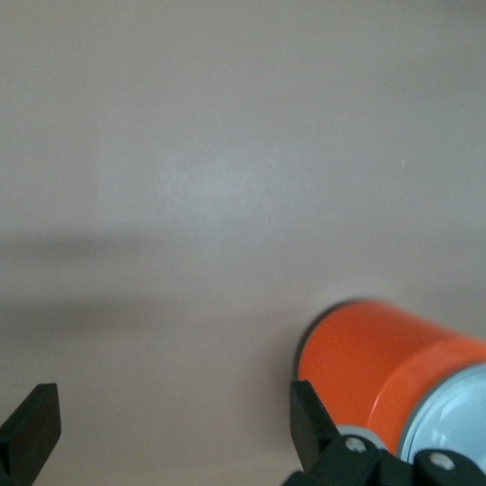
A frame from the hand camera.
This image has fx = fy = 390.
### How much lateral travel brings the tool tip in line with the can near (401, 379)? Tell me briefly.
It comes to 18.7 cm to the right.

### Still short of the can near (401, 379) after the jaws advance 8 cm straight ahead? True or false?
True.

